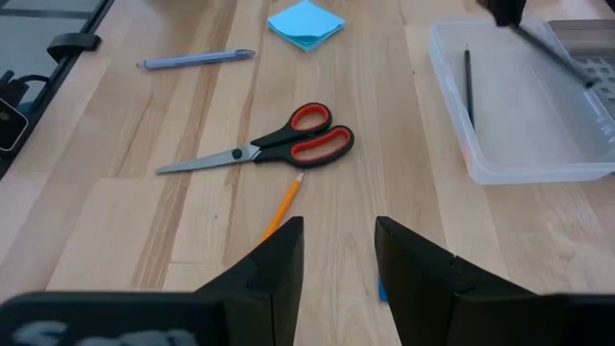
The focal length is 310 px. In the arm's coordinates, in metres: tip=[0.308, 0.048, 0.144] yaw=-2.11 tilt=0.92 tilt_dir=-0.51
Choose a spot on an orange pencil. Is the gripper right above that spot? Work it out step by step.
Orange pencil: at (282, 208)
Spot straight below the gripper: (328, 306)
Gap right in the picture: about -0.038 m
Gap up in the picture: about 0.082 m
Picture right, in the arm's axes = (cos(yaw), sin(yaw)) = (cos(-2.11), sin(-2.11)) = (-0.513, -0.858)
Picture up, in the arm's axes = (-sin(yaw), cos(yaw)) = (0.858, -0.513)
Move = gap right * picture right + gap up * picture up = -0.038 * (-0.513, -0.858) + 0.082 * (0.858, -0.513) = (0.090, -0.009) m
New position = tip + move = (0.308, 0.048) + (0.090, -0.009) = (0.398, 0.039) m
Distance to move = sqrt(0.090^2 + (-0.009)^2) = 0.090 m
Lined up (within 0.02 m)? 0.090 >= 0.02, so no
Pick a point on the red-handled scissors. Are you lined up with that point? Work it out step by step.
Red-handled scissors: at (289, 144)
Spot straight below the gripper: (328, 306)
Gap right in the picture: about -0.035 m
Gap up in the picture: about 0.148 m
Picture right, in the arm's axes = (cos(yaw), sin(yaw)) = (cos(-2.11), sin(-2.11)) = (-0.513, -0.858)
Picture up, in the arm's axes = (-sin(yaw), cos(yaw)) = (0.858, -0.513)
Move = gap right * picture right + gap up * picture up = -0.035 * (-0.513, -0.858) + 0.148 * (0.858, -0.513) = (0.145, -0.046) m
New position = tip + move = (0.308, 0.048) + (0.145, -0.046) = (0.453, 0.002) m
Distance to move = sqrt(0.145^2 + (-0.046)^2) = 0.152 m
Lined up (within 0.02 m)? 0.152 >= 0.02, so no
